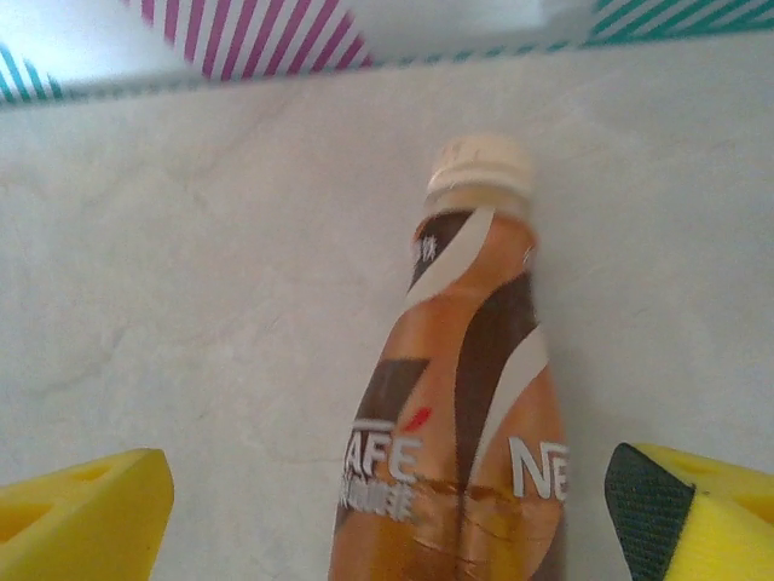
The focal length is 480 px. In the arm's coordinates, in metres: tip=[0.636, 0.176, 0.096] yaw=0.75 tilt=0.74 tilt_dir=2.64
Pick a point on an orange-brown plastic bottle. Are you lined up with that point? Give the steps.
Orange-brown plastic bottle: pixel (452, 495)
Spot straight below the gripper: (402, 465)
Error right in the image ≈ 0.011 m
Error up in the image ≈ -0.006 m
Image right, in the arm's axes = (cos(yaw), sin(yaw)) = (cos(0.75), sin(0.75)) = (0.732, 0.682)
Image up, in the arm's axes = (-sin(yaw), cos(yaw)) = (-0.682, 0.732)
Move = error right × image right + error up × image up = 0.011 × (0.732, 0.682) + (-0.006) × (-0.682, 0.732) = (0.012, 0.003) m
New position = tip + move = (0.636, 0.176) + (0.012, 0.003) = (0.648, 0.179) m
Distance to move = √(0.012² + 0.003²) = 0.012 m
Lined up (within 0.02 m)? 0.012 < 0.02, so yes
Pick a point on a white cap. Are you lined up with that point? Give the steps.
White cap: pixel (492, 160)
Spot straight below the gripper: (402, 465)
Error right in the image ≈ 0.022 m
Error up in the image ≈ 0.090 m
Image right, in the arm's axes = (cos(yaw), sin(yaw)) = (cos(0.75), sin(0.75)) = (0.732, 0.682)
Image up, in the arm's axes = (-sin(yaw), cos(yaw)) = (-0.682, 0.732)
Move = error right × image right + error up × image up = 0.022 × (0.732, 0.682) + 0.090 × (-0.682, 0.732) = (-0.045, 0.081) m
New position = tip + move = (0.636, 0.176) + (-0.045, 0.081) = (0.591, 0.257) m
Distance to move = √((-0.045)² + 0.081²) = 0.093 m
Lined up (within 0.02 m)? 0.093 ≥ 0.02, so no
